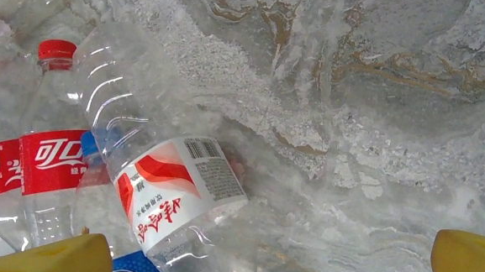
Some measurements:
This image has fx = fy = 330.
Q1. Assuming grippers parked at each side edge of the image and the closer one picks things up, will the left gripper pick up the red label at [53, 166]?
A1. yes

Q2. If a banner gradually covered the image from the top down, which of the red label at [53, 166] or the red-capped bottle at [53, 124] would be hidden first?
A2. the red-capped bottle

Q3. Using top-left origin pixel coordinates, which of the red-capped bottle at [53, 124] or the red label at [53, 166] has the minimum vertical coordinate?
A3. the red-capped bottle

